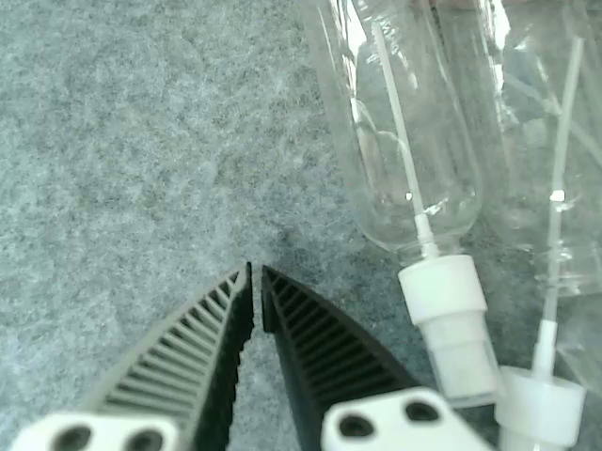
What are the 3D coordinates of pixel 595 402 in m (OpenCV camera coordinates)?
(0.098, 0.056, 0.140)

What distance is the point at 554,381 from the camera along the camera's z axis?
133mm

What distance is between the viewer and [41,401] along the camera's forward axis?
16.6cm

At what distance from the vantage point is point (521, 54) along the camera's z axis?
151 mm

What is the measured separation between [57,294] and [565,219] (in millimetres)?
188

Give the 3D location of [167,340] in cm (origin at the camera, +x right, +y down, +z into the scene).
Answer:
(-3.1, 2.5, 10.0)

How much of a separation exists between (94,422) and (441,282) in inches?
3.71

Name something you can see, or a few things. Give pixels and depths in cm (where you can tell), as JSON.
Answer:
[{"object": "clear bottle", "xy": [414, 141]}, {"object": "grey bench", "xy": [123, 141], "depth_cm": 17.3}]

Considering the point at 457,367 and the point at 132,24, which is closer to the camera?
the point at 457,367

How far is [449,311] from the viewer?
123 millimetres

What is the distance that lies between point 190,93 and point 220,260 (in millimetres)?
70

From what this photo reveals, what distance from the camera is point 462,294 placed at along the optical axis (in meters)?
0.124

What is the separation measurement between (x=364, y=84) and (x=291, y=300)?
0.285ft

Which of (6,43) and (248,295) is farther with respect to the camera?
(6,43)

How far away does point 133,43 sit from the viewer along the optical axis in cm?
17.9

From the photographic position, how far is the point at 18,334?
0.557 feet

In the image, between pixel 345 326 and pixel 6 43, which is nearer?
pixel 345 326

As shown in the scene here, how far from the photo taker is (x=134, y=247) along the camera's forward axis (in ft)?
0.552
